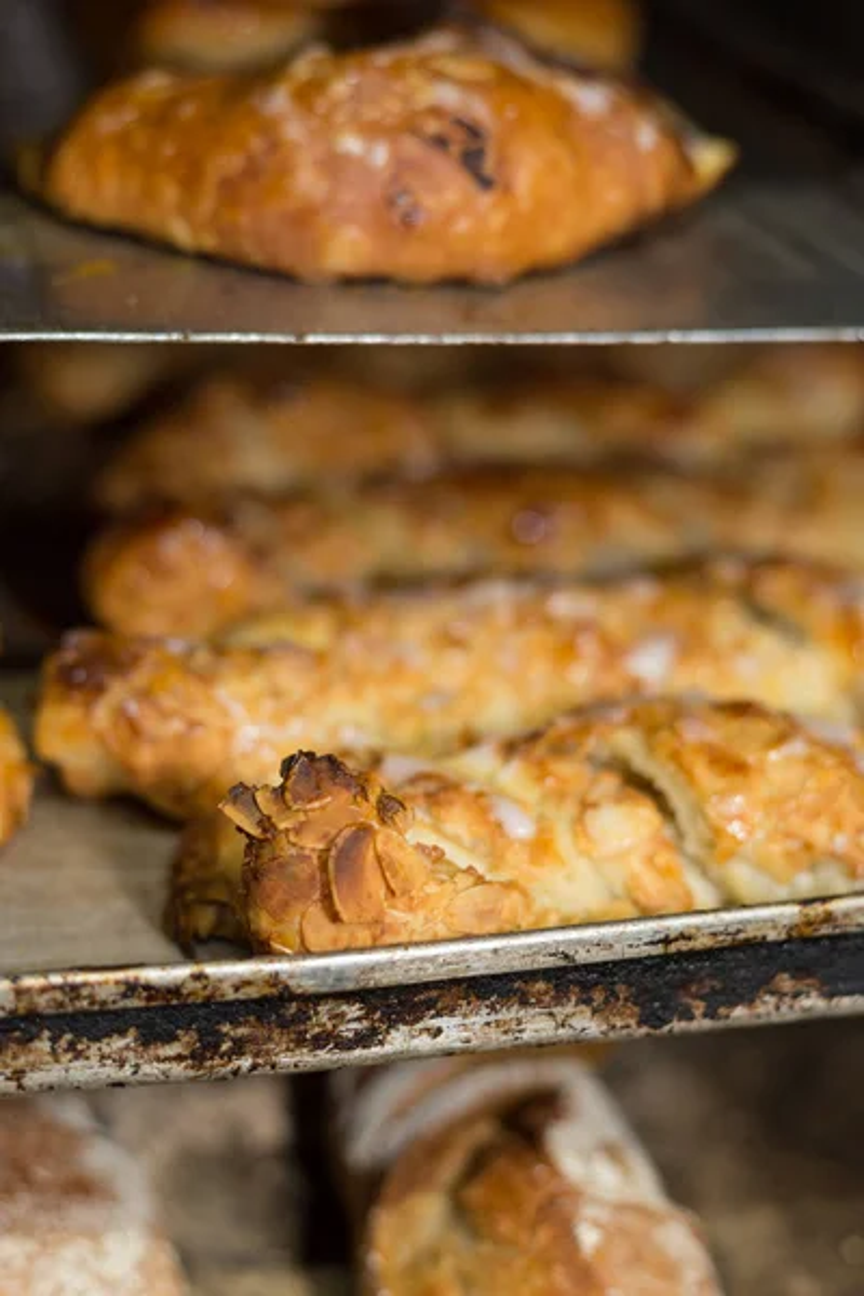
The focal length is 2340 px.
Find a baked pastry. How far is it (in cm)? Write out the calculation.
Pixel: (383, 165)
Edges: (46, 165), (726, 158)
Apparent size = √((726 - 46)² + (165 - 158)²) = 680 px
Actual size ≈ 16.5 cm
Depth = focal length × actual size / apparent size = 2340 × 16.5 / 680 = 56.8 cm
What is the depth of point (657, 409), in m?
0.723
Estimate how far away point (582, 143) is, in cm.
58.5
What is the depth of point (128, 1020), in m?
0.472
